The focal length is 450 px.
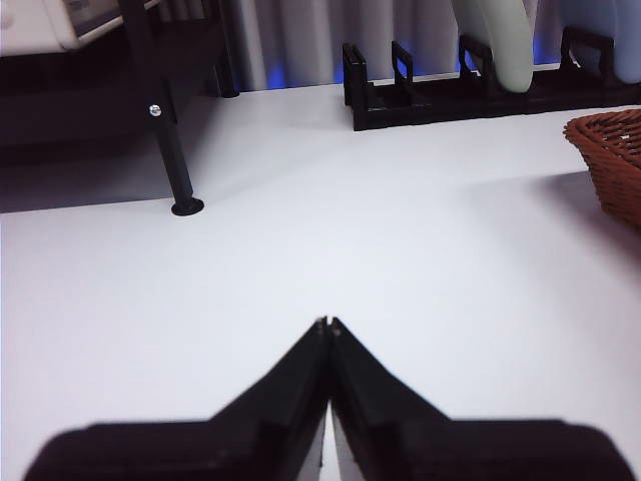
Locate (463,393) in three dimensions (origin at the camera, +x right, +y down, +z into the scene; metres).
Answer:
(0.070, 0.079, 0.236)

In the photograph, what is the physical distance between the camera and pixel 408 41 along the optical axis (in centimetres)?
74.6

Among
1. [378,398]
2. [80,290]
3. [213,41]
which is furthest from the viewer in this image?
[213,41]

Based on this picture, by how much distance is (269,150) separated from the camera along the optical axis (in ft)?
1.719

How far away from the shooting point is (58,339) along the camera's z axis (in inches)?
11.30

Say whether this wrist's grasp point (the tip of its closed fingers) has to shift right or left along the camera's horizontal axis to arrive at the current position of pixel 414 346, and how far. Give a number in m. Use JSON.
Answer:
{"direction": "right", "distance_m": 0.050}

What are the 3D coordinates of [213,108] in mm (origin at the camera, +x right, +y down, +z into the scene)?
(-169, -197, 676)

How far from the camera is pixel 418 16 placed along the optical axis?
0.721 meters

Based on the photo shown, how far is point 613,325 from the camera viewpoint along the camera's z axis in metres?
0.268

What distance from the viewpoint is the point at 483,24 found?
0.518m

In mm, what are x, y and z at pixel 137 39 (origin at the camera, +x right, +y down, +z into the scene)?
(-138, -146, 331)

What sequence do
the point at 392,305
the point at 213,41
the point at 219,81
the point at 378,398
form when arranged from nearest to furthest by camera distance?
the point at 378,398 < the point at 392,305 < the point at 213,41 < the point at 219,81

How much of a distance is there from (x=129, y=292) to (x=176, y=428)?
0.960ft

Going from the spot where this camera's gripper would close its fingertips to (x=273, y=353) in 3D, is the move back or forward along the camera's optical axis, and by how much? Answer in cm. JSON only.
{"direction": "forward", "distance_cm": 13.4}

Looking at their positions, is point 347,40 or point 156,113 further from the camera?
point 347,40

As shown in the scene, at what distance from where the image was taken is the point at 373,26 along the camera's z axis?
0.714m

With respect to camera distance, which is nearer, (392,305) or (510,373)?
(510,373)

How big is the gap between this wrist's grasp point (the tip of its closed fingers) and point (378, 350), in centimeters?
13.9

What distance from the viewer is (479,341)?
265 millimetres

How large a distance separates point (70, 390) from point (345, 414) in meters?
0.222

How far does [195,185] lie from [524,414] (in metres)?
0.357

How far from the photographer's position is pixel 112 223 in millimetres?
404

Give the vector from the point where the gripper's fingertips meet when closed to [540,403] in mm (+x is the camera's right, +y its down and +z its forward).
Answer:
(106, 54, 97)

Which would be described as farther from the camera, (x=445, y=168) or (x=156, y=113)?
(x=445, y=168)

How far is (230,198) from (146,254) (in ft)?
0.328

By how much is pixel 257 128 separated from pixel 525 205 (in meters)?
0.349

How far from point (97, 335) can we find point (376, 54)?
61.9 cm
